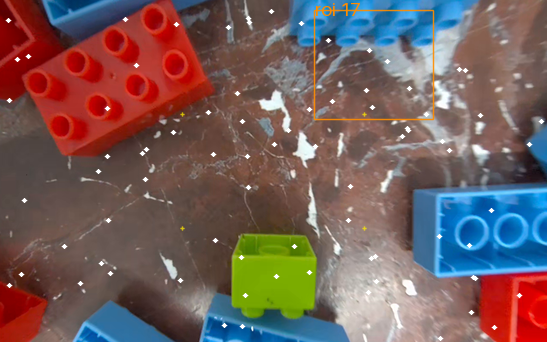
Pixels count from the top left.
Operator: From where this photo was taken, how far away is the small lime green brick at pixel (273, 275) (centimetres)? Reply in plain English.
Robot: In this image, the depth of the small lime green brick at pixel (273, 275) is roughly 10.5 cm.
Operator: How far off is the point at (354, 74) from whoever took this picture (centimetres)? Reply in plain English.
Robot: The point at (354, 74) lies at roughly 13.3 cm from the camera.
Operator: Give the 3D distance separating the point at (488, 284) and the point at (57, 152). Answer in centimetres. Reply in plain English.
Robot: The distance separating the point at (488, 284) and the point at (57, 152) is roughly 20.7 cm.
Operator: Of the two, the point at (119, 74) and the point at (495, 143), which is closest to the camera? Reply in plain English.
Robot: Between the point at (119, 74) and the point at (495, 143), the one more in the foreground is the point at (119, 74).
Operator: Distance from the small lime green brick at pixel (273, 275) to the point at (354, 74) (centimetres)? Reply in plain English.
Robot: The segment joining the point at (354, 74) and the small lime green brick at pixel (273, 275) has a length of 8.9 cm.
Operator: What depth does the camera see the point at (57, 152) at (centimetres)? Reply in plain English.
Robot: The camera sees the point at (57, 152) at a depth of 13.2 cm.
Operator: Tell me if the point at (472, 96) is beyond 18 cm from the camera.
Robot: No
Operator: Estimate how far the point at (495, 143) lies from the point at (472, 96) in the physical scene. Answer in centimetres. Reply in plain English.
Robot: The straight-line distance between the point at (472, 96) and the point at (495, 143) is 2.3 cm.
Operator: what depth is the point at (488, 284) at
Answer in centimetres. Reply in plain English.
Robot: The depth at the point at (488, 284) is 12.8 cm.
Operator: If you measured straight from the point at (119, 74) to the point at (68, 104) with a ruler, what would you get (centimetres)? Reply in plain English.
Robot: The real-world distance between the point at (119, 74) and the point at (68, 104) is approximately 2.3 cm.
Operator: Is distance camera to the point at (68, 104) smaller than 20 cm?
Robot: Yes
